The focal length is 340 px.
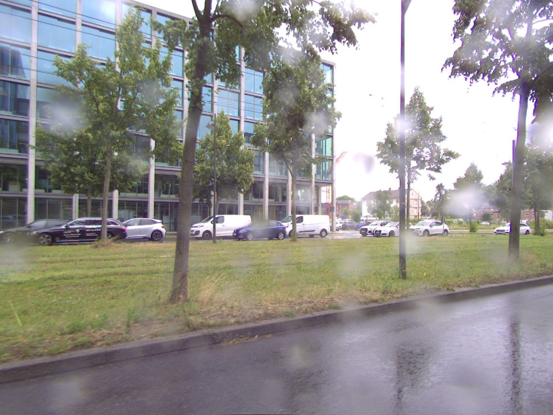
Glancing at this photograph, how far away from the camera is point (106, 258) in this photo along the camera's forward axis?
9556 mm

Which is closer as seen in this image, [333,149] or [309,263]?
[309,263]

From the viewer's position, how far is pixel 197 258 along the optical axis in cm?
1023

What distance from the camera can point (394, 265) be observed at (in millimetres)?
8909

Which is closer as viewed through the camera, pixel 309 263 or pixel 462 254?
pixel 309 263

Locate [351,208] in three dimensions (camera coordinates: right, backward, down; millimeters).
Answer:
(16087, -74431, 154)

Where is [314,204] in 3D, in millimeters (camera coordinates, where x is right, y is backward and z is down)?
(5714, -52658, -478)

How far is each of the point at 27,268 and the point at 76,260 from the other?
4.39 ft

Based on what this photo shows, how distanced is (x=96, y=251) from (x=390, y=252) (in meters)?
10.4

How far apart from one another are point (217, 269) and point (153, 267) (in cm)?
165

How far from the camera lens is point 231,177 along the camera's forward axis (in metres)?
30.3

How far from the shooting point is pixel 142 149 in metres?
15.3

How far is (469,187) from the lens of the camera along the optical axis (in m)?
49.8

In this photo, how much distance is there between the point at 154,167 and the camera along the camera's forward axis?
3816 centimetres

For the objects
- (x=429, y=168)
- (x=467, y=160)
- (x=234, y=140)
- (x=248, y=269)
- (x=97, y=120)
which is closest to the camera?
(x=248, y=269)

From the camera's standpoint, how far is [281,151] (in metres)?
19.6

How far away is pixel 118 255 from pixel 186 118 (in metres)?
7.43

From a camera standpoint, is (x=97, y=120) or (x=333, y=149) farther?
(x=333, y=149)

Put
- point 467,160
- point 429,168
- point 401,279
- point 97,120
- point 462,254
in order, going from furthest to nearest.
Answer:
1. point 467,160
2. point 429,168
3. point 97,120
4. point 462,254
5. point 401,279

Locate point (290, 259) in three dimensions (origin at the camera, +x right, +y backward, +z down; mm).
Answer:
(403, -10277, 1494)

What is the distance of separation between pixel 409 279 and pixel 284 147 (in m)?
15.8

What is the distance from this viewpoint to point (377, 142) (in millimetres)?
25024

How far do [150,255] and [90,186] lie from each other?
19.4 meters
